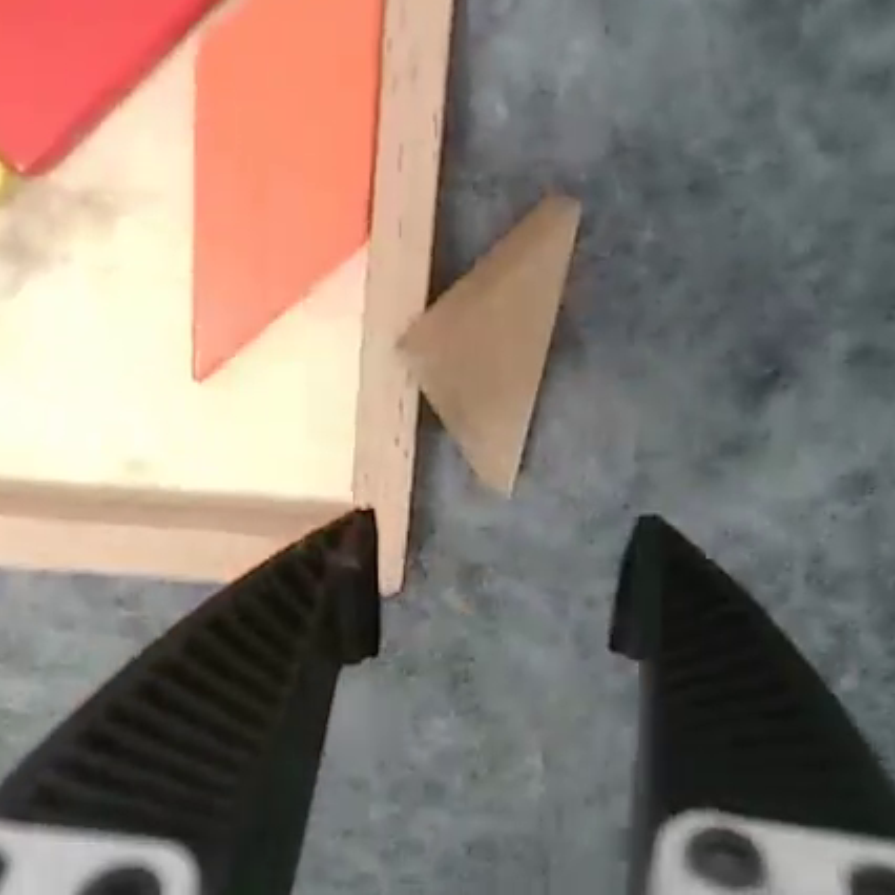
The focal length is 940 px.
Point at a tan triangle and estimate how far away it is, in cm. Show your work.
Position in the image: (496, 337)
Edges: (420, 316), (548, 348)
Span in the image = √((548 - 420)² + (348 - 316)²) = 132 px
True span ≈ 2.1 cm
Depth = focal length · true span / span in the image = 940 · 2.1 / 132 = 15.0 cm
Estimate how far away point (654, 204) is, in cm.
14.5
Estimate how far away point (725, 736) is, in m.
0.089
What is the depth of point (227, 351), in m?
0.148
